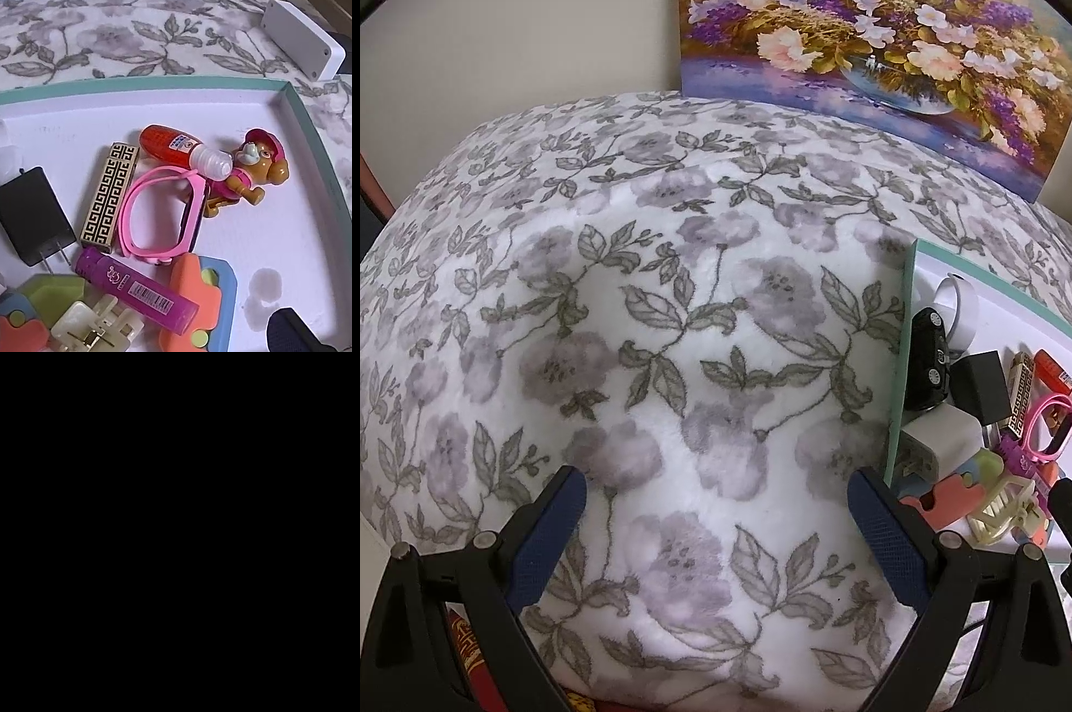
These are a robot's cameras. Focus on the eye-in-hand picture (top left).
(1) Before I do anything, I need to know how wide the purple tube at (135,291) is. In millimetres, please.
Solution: Around 20 millimetres across.
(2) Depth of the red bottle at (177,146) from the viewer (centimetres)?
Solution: About 20.9 centimetres from the camera.
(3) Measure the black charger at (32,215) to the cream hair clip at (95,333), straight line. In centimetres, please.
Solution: Estimated: 8.5 centimetres.
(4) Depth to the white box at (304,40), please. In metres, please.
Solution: The depth is 0.285 metres.
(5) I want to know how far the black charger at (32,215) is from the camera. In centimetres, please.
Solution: About 19.6 centimetres.
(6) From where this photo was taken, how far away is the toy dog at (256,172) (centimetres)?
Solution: 20.8 centimetres, roughly.
